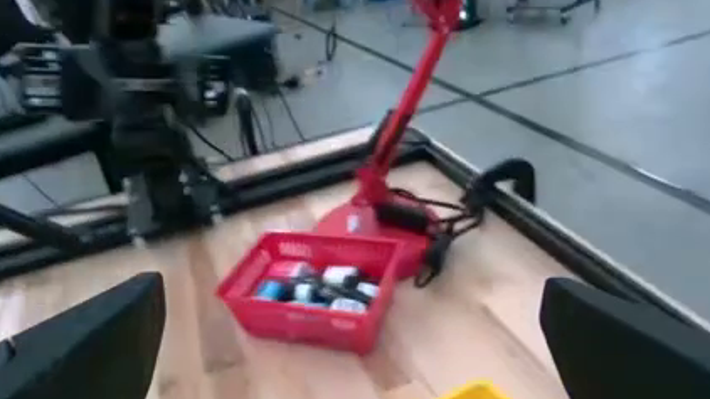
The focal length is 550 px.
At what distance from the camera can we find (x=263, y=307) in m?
0.475

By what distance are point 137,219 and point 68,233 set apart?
0.289 ft

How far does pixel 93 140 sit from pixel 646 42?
3.963 m

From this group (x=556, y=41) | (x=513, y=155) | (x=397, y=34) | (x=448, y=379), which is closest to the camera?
(x=448, y=379)

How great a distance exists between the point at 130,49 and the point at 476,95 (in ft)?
10.717

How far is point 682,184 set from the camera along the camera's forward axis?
231.8cm

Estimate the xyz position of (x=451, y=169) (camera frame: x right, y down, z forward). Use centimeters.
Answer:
(12.7, -4.0, 74.3)

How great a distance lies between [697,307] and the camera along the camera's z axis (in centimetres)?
170.1

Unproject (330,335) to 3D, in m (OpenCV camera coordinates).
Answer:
(-0.022, 0.118, 0.472)

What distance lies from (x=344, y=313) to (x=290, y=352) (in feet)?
0.270

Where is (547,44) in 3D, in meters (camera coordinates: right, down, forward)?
(1.422, -1.152, 4.209)

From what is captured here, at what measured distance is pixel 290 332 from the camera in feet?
1.599

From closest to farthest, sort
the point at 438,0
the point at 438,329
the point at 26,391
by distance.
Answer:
the point at 26,391
the point at 438,329
the point at 438,0

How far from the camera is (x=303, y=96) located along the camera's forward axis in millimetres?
3900

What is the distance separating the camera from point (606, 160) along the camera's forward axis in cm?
256.9

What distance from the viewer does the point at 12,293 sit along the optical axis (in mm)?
634

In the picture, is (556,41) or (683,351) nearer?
(683,351)

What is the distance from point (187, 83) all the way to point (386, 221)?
0.263 metres

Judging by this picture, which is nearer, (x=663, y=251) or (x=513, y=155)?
(x=663, y=251)

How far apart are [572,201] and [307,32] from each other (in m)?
3.561

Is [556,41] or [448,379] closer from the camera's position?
[448,379]

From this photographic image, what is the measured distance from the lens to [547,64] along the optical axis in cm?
383.4

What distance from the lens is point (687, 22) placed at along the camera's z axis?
417.7 cm
